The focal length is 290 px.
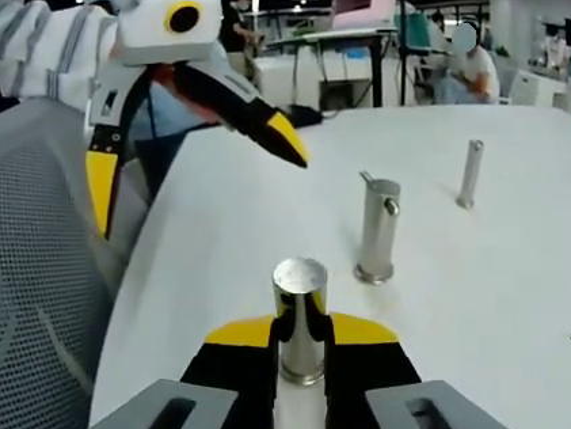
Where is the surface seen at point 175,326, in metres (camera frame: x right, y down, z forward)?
(-0.066, 0.069, 0.156)

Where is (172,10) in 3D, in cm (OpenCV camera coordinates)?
(-7.0, -12.1, 13.2)

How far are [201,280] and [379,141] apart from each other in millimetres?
312

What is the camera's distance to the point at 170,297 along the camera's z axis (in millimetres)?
177

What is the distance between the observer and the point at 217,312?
165 mm

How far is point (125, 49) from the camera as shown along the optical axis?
0.14 meters

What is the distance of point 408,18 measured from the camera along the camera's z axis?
139.6cm

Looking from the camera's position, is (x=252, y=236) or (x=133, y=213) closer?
(x=252, y=236)

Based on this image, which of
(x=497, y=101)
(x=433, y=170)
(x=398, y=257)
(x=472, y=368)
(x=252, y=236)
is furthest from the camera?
(x=497, y=101)

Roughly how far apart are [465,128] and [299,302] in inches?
19.08

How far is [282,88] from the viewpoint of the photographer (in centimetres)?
186.6

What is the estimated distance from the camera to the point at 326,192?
27.7 cm

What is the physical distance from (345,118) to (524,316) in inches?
17.68

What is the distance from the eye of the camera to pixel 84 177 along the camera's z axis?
0.667ft

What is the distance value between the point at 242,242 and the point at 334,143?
23.4 centimetres

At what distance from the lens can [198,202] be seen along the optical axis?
0.28 metres

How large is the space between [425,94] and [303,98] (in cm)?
127.2

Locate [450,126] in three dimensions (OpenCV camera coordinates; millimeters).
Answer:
(292, -149, 429)

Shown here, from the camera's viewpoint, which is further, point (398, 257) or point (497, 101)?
point (497, 101)

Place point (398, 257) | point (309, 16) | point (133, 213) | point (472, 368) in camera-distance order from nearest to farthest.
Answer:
point (472, 368), point (398, 257), point (133, 213), point (309, 16)

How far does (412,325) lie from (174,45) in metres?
0.22

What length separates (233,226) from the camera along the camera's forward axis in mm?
243

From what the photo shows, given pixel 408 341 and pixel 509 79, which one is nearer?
pixel 408 341
